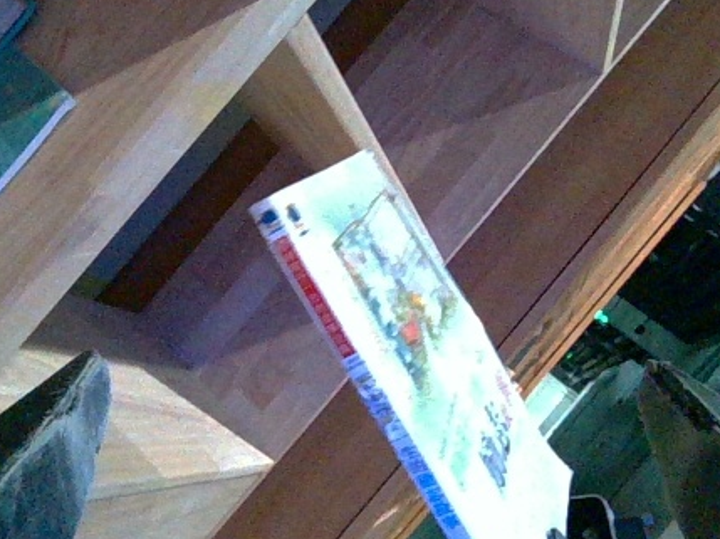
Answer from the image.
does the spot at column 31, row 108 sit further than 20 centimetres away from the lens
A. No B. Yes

B

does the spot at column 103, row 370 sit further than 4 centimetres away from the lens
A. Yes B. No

A

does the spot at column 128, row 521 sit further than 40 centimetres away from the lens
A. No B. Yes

B

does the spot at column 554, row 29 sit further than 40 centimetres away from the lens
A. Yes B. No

A

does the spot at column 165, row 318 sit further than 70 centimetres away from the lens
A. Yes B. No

A

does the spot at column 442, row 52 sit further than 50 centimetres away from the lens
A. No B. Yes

B

